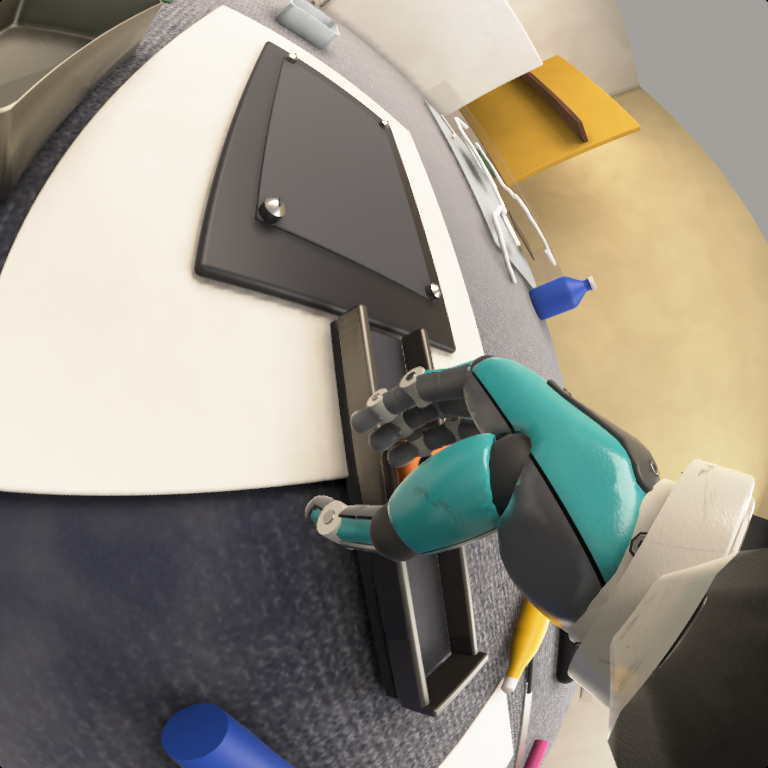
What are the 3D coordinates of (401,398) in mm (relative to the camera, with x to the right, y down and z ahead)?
(6, 5, 113)

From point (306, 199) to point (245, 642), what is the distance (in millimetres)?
278

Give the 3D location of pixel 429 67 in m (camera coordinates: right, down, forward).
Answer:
(0.190, -1.319, 0.896)

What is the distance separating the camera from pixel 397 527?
0.207 ft

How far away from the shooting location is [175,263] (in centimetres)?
13.4

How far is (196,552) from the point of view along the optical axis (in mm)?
116

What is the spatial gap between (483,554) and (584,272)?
82.54 inches

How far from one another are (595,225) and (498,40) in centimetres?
139.7

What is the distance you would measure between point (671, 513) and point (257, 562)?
0.163 meters

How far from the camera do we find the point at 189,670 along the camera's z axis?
87mm

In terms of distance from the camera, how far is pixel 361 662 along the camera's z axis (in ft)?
0.505

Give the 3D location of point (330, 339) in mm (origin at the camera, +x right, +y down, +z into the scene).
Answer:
(-34, -29, 207)

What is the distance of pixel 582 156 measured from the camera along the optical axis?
1.718 meters

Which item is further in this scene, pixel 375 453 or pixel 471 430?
pixel 375 453

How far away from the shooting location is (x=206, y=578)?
0.114 m

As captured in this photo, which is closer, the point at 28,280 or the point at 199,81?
the point at 28,280

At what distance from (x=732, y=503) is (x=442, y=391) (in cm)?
8.3

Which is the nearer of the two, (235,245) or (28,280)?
(28,280)

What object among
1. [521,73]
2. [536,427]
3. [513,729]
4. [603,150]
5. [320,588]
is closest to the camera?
[536,427]

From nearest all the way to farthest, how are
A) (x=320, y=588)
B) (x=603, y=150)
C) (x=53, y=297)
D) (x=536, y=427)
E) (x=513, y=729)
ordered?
1. (x=536, y=427)
2. (x=53, y=297)
3. (x=320, y=588)
4. (x=513, y=729)
5. (x=603, y=150)

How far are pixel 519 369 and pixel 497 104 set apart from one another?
7.490 feet

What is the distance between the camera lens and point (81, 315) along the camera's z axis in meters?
0.093

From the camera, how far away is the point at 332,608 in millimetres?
156
